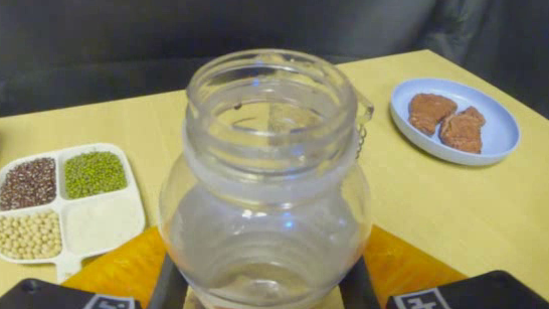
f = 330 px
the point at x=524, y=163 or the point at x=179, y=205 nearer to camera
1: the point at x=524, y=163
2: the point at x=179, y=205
2: the point at x=179, y=205
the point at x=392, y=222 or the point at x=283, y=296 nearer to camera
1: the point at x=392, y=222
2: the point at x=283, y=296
2: the point at x=283, y=296
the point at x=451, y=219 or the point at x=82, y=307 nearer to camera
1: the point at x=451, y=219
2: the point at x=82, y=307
2: the point at x=82, y=307
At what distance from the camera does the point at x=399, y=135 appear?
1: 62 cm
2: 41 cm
2: 41 cm
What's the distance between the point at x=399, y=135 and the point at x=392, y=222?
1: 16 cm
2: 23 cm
1: 16 cm
